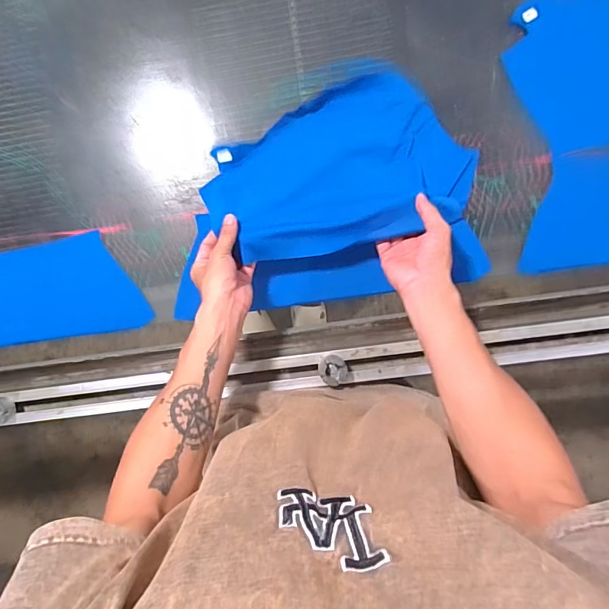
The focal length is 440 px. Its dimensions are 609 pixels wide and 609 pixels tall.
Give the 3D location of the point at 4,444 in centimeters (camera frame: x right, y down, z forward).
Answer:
(-102.2, 47.4, 138.3)

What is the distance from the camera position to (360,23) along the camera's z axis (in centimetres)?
60.9

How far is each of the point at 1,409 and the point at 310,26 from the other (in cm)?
70.6

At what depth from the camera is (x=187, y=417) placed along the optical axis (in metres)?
0.456

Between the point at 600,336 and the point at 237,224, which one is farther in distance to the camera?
the point at 600,336

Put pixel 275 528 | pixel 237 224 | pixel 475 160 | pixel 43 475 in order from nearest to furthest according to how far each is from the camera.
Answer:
pixel 275 528 < pixel 237 224 < pixel 475 160 < pixel 43 475

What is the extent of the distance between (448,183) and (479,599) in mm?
527

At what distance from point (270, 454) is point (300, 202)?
360 millimetres

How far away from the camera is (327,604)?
227mm

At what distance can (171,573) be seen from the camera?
252 mm

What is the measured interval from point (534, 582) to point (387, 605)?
77mm

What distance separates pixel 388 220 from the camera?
62.1 cm

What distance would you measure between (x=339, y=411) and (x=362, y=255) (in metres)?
0.273

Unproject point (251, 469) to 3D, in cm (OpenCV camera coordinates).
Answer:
(-4.4, 12.9, 34.4)

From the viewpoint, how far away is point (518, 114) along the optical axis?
2.089 feet

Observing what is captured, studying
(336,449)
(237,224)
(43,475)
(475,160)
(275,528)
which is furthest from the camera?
(43,475)

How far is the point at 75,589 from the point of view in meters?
0.281

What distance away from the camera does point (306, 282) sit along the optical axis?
66.0 cm

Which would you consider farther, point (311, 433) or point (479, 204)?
point (479, 204)

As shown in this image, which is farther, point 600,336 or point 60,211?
point 600,336

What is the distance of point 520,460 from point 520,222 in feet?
1.155

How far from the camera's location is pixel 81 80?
0.587 m

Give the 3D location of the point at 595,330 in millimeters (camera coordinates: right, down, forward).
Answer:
(394, 34, 669)
